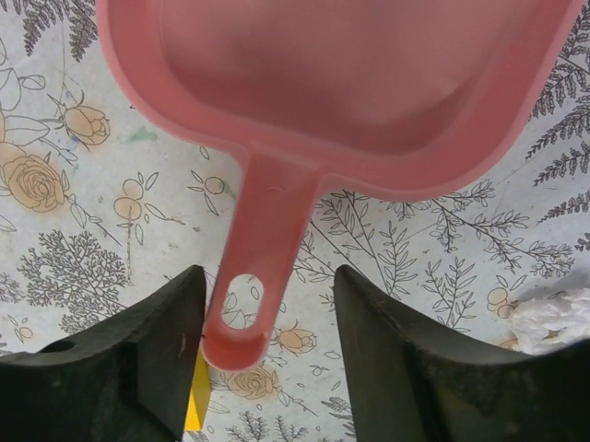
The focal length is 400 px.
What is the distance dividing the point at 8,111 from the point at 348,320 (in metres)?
0.16

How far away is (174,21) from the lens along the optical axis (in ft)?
0.46

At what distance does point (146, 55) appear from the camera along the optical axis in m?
0.13

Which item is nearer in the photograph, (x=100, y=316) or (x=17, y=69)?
(x=17, y=69)

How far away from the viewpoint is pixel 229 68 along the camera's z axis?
14.9cm

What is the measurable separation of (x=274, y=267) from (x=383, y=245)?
0.216 ft

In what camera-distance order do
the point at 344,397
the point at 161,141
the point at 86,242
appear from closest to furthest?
the point at 161,141
the point at 86,242
the point at 344,397

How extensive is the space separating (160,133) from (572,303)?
0.623ft

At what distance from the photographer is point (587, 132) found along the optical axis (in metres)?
0.16

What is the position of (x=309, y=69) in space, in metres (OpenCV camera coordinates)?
(0.005, -0.056, 0.149)

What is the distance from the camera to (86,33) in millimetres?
145

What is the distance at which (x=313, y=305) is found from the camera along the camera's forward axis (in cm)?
19.5

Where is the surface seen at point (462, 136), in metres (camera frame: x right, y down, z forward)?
(0.060, -0.030, 0.147)

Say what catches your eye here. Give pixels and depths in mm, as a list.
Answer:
- dustpan (338, 83): 151 mm
- crumpled white scrap (568, 318): 178 mm

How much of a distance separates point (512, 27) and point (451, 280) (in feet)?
0.35

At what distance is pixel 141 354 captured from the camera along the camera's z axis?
0.08 meters

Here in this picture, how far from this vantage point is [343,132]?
0.519 feet

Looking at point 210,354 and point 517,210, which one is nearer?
point 210,354
